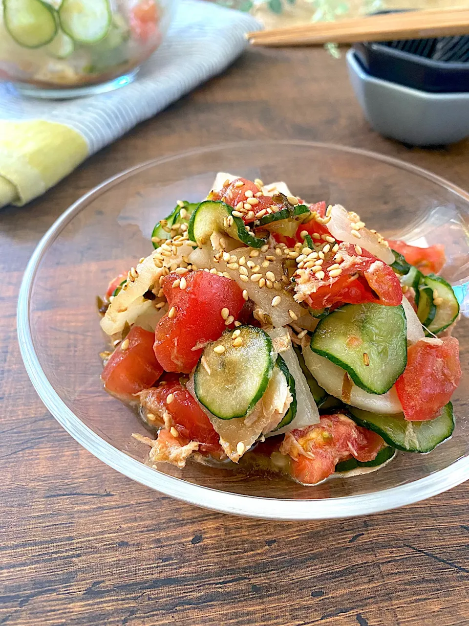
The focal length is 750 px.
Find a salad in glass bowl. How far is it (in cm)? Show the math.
Pixel: (281, 338)
Edge pixels: (98, 305), (458, 368)
Size in pixels = sqrt((458 - 98)^2 + (368 - 305)^2) = 365 px
Real size ≈ 13.2 cm
Distance from the camera = focal length * real size / size in pixels = 750 * 13.2 / 365 = 27.1 cm
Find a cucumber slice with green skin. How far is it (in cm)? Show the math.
Pixel: (408, 429)
Edge pixels: (351, 417), (452, 432)
Size in pixels = sqrt((452 - 351)^2 + (432 - 417)^2) = 102 px
Real size ≈ 3.6 cm
Distance from the camera = focal length * real size / size in pixels = 750 * 3.6 / 102 = 26.5 cm
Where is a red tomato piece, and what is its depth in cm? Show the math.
Pixel: (350, 280)
Edge pixels: (296, 280), (397, 279)
Size in pixels = sqrt((397 - 296)^2 + (280 - 279)^2) = 101 px
Real size ≈ 3.6 cm
Distance from the camera = focal length * real size / size in pixels = 750 * 3.6 / 101 = 26.7 cm
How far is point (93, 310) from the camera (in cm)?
33.2
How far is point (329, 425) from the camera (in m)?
0.27
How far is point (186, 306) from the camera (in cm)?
26.6
